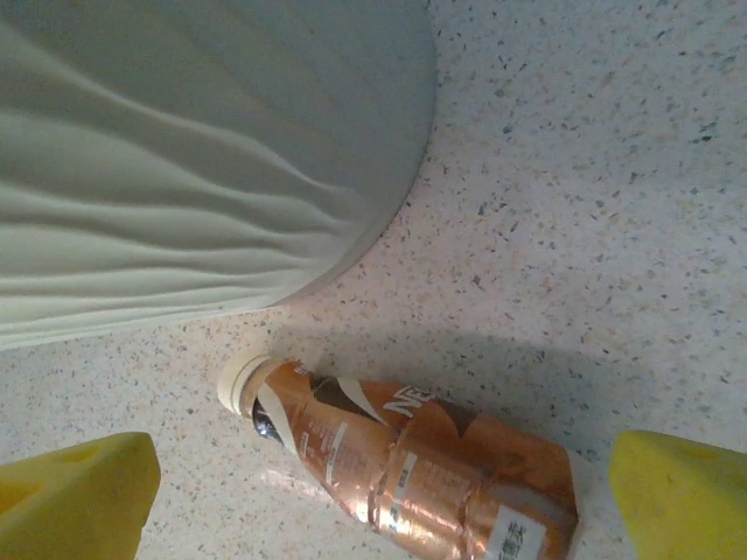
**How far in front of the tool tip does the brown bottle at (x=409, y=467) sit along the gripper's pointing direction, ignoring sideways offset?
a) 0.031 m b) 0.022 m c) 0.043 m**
c

